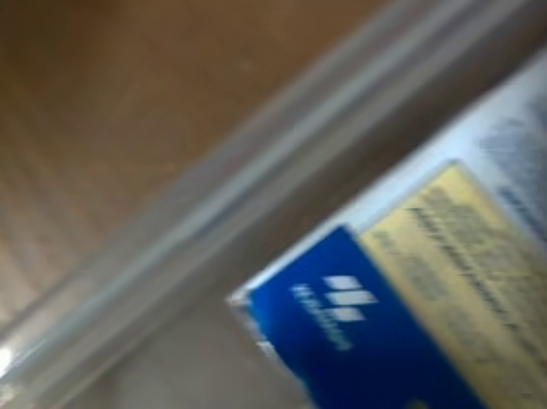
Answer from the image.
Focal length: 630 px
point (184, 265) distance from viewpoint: 168 mm
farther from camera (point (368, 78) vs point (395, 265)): Point (368, 78)
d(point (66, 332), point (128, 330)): 17 mm
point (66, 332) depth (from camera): 164 mm
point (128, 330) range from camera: 165 mm
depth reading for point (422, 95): 176 mm
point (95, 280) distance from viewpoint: 166 mm
